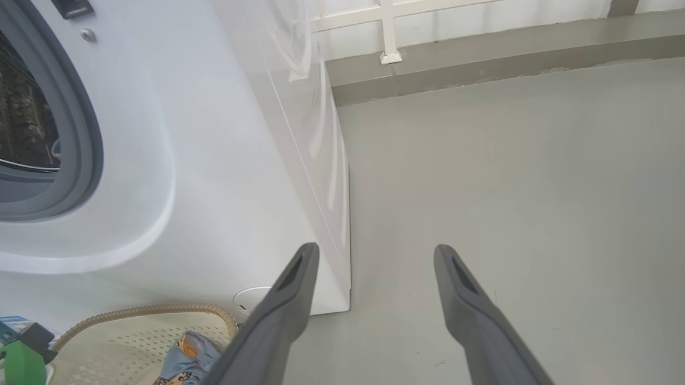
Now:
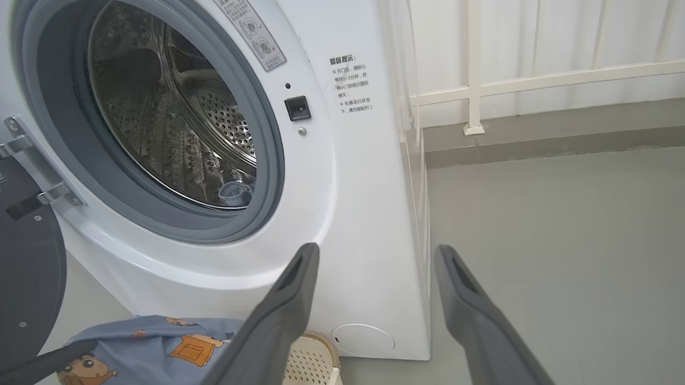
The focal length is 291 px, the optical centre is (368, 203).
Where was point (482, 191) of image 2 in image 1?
[401, 125]
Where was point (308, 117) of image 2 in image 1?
[88, 11]
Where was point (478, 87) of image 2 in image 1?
[390, 6]
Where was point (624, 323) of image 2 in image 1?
[532, 243]
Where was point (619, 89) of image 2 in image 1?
[533, 9]
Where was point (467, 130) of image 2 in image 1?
[383, 58]
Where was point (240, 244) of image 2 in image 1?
[73, 216]
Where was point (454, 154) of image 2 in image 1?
[371, 86]
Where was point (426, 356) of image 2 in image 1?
[344, 307]
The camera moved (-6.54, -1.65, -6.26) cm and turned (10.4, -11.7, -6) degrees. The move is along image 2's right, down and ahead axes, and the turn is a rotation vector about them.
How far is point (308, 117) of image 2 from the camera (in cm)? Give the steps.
Match in image 1: (88, 11)
Lens distortion: too large to triangulate
Depth by eye ~ 28.4 cm
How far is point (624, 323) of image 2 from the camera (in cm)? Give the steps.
Match in image 1: (532, 243)
Lens distortion: too large to triangulate
Depth by eye ~ 47.4 cm
